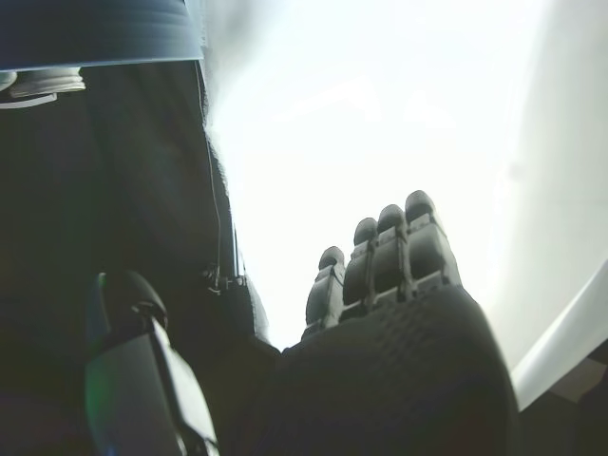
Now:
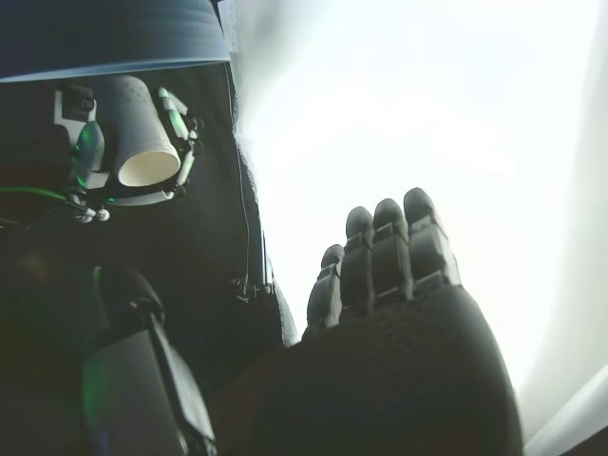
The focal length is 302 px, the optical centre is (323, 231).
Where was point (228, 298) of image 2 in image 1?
[199, 291]
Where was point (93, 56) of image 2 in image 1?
[74, 52]
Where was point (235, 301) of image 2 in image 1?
[206, 294]
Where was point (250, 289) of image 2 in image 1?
[221, 281]
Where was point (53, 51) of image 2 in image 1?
[35, 46]
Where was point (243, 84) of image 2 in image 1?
[213, 78]
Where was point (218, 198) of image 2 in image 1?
[187, 190]
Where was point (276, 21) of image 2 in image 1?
[246, 18]
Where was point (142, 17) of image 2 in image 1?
[121, 17]
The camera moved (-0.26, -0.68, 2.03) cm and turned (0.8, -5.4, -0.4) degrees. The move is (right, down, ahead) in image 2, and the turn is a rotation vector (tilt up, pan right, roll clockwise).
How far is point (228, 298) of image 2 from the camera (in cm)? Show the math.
Same point in image 1: (199, 291)
Lens distortion: small
With the camera's turn undone = (199, 291) rotated by (-0.8, 5.4, 0.4) degrees = (230, 293)
Parallax in y = 293 − 298 = -5 px, too small to triangulate
Depth ≈ 55.3 cm
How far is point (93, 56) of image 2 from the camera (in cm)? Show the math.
Same point in image 1: (74, 52)
Lens distortion: too large to triangulate
Depth ≈ 12.7 cm
